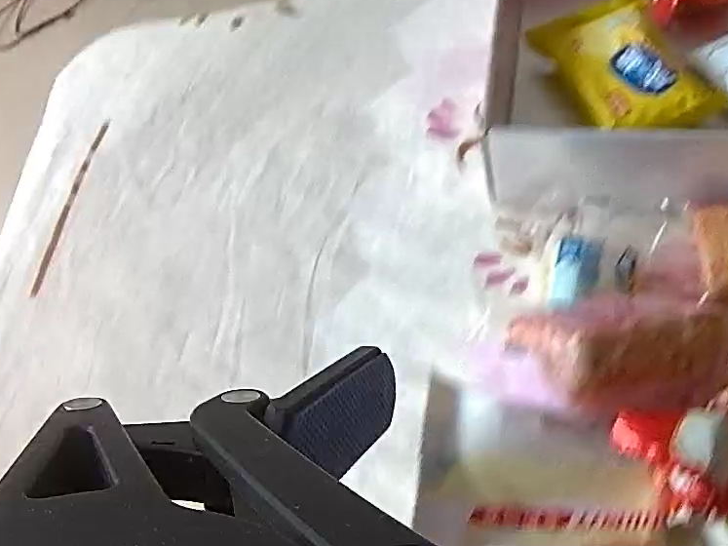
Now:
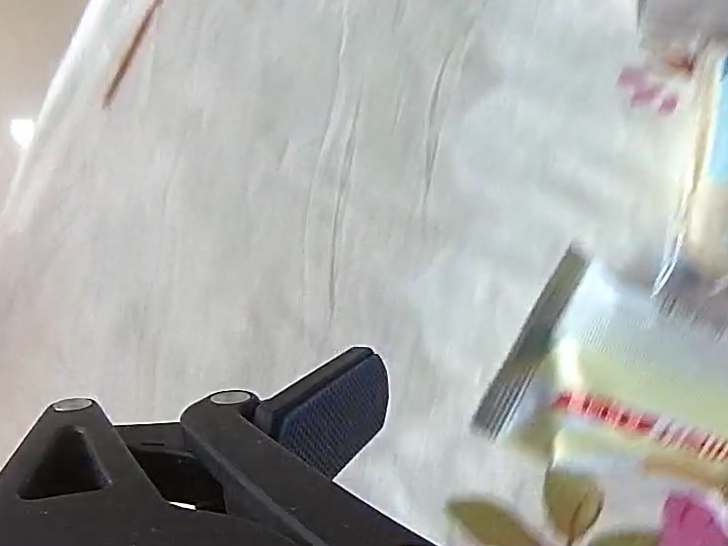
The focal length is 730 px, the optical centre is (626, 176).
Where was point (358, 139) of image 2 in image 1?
[245, 333]
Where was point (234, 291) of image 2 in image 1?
hidden
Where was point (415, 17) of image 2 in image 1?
[293, 210]
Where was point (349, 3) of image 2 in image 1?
[236, 197]
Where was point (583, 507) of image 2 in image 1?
out of view
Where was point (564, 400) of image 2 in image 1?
out of view
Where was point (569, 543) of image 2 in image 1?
out of view
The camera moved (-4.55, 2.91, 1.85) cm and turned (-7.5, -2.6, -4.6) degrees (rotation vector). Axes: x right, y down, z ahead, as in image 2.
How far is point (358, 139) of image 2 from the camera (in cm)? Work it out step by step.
In image 1: (245, 333)
Lens distortion: too large to triangulate
Estimated depth ~ 24.8 cm
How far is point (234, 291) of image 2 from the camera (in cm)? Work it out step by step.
In image 1: hidden, so can't triangulate
Estimated depth ~ 21.3 cm
